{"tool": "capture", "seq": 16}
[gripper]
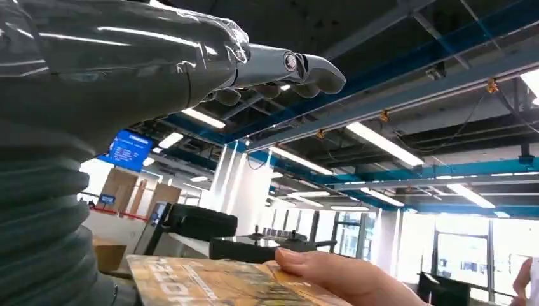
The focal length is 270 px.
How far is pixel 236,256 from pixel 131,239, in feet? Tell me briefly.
It comes to 4.0 feet.

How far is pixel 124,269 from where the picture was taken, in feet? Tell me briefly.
4.4 feet, roughly.

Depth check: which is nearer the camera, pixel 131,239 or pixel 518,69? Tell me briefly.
Pixel 131,239 sits closer.

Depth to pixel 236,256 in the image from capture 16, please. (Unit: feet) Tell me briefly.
Roughly 1.6 feet from the viewpoint.

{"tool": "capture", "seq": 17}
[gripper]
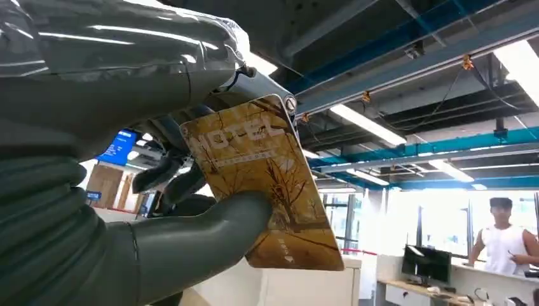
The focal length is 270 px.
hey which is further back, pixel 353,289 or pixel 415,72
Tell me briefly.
Pixel 415,72 is the farther one.

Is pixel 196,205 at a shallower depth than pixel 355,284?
no

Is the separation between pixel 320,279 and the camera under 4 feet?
yes

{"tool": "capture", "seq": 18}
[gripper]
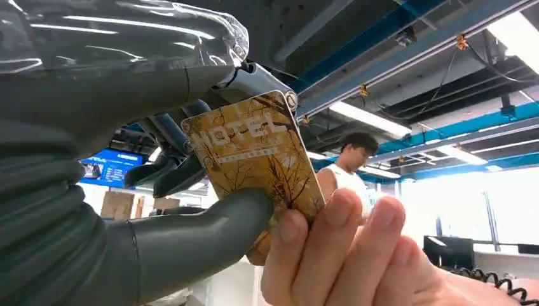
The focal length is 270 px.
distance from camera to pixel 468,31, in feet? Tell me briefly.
I'd say 6.5 feet.

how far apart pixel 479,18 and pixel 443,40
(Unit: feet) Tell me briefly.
Around 0.8 feet.

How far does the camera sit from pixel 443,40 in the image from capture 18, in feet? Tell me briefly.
The depth is 6.9 feet.

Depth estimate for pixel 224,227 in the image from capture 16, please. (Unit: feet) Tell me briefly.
Depth: 3.3 feet.

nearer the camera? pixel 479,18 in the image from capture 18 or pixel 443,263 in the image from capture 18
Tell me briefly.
pixel 479,18 in the image from capture 18

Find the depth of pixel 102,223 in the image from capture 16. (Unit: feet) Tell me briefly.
Approximately 4.7 feet.

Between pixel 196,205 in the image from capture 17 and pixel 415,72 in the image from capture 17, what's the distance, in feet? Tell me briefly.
Around 7.3 feet, point to point.

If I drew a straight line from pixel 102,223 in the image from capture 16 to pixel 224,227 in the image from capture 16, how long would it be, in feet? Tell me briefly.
Best guess: 2.7 feet.

